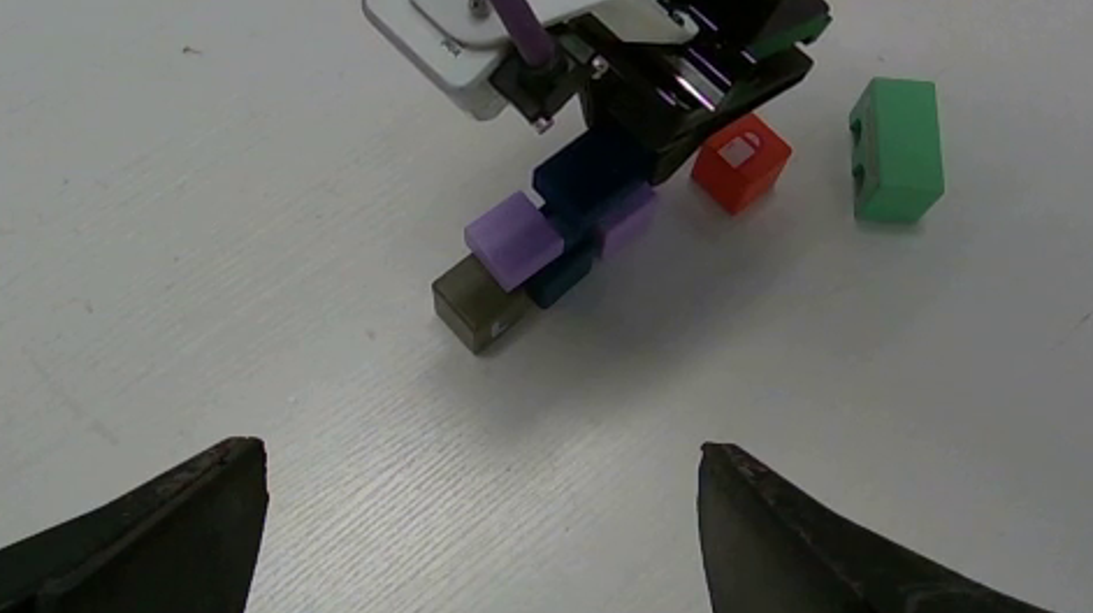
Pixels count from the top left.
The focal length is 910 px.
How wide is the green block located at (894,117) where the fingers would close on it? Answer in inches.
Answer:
roughly 1.5 inches
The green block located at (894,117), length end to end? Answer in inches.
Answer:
It's 2.6 inches long.
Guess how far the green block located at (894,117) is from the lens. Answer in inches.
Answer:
16.2 inches or so.
